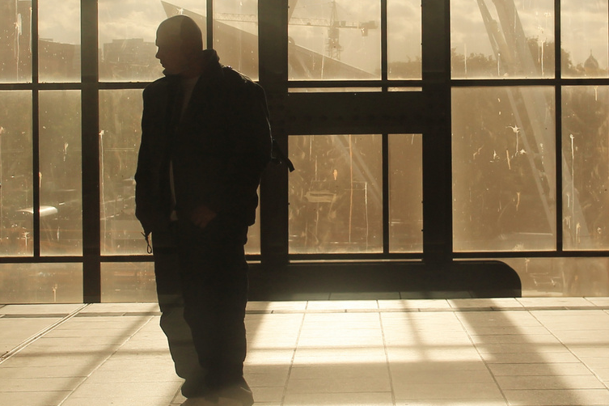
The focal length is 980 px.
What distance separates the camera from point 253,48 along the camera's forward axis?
843 cm

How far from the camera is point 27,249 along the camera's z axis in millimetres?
8565

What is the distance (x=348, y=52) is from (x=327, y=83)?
0.33m

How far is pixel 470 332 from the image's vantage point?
6416 mm

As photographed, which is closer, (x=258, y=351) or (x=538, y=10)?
(x=258, y=351)

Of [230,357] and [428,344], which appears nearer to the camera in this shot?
[230,357]

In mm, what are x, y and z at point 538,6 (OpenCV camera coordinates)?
(2001, -1684, 8185)

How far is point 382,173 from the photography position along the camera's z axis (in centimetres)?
838

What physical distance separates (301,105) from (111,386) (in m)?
3.62

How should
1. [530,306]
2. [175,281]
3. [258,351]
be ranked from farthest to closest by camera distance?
[530,306], [258,351], [175,281]

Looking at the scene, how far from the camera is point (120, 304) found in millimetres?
8219

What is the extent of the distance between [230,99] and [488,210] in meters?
4.46

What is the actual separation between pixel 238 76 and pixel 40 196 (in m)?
4.61

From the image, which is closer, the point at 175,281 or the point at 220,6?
the point at 175,281

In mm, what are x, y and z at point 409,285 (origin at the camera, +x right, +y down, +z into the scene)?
(890, 688, 8306)

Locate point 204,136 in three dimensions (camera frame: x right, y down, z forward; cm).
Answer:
(-43, -29, 428)

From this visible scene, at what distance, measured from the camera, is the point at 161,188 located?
438 cm

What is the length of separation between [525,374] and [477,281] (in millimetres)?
3074

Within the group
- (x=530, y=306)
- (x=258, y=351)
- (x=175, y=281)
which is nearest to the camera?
(x=175, y=281)

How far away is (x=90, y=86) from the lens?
8419mm

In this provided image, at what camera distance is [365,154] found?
329 inches

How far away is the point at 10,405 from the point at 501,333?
3013 millimetres

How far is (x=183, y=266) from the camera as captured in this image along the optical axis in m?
4.40
